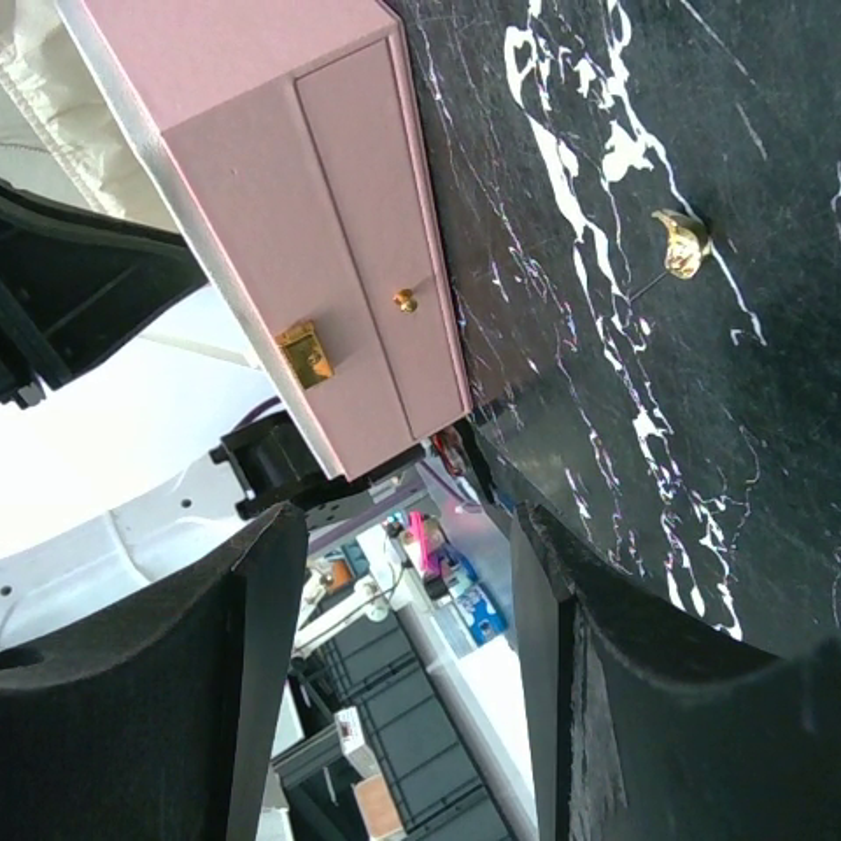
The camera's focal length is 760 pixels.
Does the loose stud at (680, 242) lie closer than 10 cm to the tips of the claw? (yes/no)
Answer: Yes.
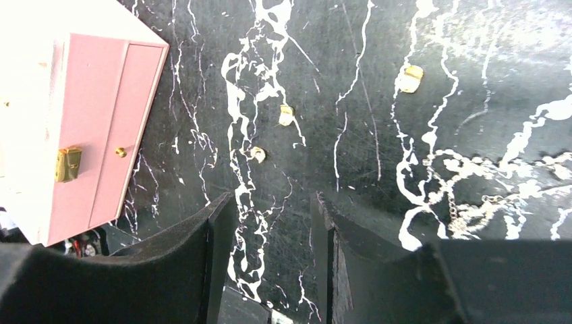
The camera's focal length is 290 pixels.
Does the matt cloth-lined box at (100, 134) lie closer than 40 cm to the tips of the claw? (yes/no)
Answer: Yes.
